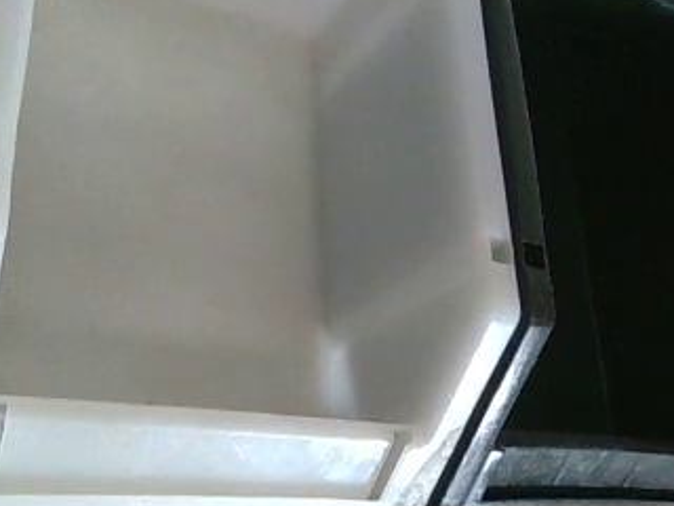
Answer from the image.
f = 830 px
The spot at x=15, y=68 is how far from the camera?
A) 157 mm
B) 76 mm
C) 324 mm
A
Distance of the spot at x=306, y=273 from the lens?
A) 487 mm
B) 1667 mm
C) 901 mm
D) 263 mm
D
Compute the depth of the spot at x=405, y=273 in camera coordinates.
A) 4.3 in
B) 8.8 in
B
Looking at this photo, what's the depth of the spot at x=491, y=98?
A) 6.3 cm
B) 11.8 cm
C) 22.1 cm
C
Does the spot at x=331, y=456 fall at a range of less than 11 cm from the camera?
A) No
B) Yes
A
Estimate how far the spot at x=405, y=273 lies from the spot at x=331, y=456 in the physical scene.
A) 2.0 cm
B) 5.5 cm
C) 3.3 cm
B
